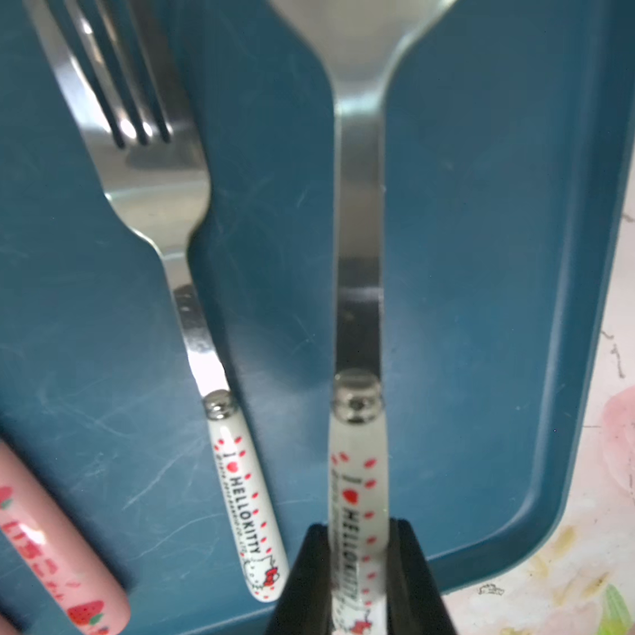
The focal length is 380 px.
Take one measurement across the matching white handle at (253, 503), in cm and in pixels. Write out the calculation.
Actual size: about 1.4 cm
Edges: (228, 511), (270, 499)
Apparent size = sqrt((270 - 228)^2 + (511 - 499)^2) = 44 px
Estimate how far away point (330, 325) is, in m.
0.111
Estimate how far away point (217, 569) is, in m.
0.144
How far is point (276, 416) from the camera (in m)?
0.120
